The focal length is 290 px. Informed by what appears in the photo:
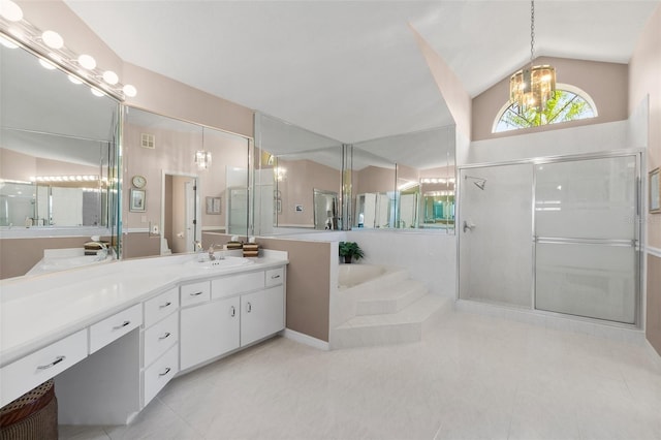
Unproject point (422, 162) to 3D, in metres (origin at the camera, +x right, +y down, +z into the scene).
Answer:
(1.31, -0.81, 4.08)

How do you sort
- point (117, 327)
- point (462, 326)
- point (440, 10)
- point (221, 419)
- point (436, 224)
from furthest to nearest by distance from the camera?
point (436, 224) > point (462, 326) > point (440, 10) > point (221, 419) > point (117, 327)

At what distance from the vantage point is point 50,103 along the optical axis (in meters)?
1.63

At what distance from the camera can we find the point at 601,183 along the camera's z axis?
130 inches

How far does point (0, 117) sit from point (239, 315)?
183cm

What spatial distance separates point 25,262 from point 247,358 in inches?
62.3

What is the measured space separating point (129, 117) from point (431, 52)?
116 inches

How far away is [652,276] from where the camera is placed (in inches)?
104

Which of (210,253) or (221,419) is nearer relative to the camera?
(221,419)

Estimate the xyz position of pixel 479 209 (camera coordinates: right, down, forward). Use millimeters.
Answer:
(2222, -161, 4285)

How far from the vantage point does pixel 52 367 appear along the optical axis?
3.59 ft

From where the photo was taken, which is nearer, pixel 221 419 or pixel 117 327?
pixel 117 327

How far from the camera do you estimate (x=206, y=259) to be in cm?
268

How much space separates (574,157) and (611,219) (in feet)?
2.65

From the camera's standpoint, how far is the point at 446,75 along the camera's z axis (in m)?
3.51

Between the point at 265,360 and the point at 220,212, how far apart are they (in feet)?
4.81

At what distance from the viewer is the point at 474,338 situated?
2.93 meters

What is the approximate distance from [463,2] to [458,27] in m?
0.36

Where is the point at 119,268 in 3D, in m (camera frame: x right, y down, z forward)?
(-1.55, 0.35, 2.11)

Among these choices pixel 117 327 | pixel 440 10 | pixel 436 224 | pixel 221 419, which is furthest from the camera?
pixel 436 224

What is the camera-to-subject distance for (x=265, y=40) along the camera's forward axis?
7.66 ft

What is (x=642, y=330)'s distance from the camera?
112 inches

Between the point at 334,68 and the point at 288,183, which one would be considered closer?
the point at 334,68
